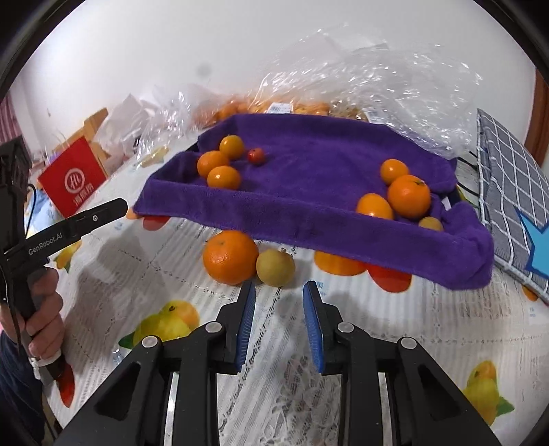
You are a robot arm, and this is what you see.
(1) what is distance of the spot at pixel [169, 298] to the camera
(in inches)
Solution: 5.9
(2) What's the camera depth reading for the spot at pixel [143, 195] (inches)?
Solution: 8.6
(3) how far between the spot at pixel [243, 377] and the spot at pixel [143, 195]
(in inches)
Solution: 8.9
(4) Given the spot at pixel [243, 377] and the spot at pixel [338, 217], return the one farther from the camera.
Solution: spot at pixel [338, 217]
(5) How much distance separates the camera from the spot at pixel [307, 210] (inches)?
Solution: 5.9
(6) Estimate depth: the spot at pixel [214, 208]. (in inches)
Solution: 7.2
